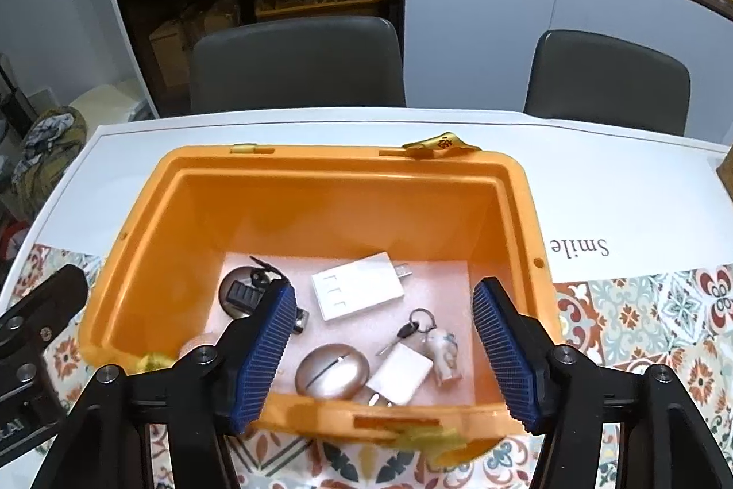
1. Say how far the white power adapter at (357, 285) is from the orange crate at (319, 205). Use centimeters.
8.1 cm
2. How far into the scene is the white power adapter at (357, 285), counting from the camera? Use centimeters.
31.0 cm
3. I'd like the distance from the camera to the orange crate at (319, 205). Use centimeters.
28.7 cm
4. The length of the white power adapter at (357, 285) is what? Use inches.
3.7 in
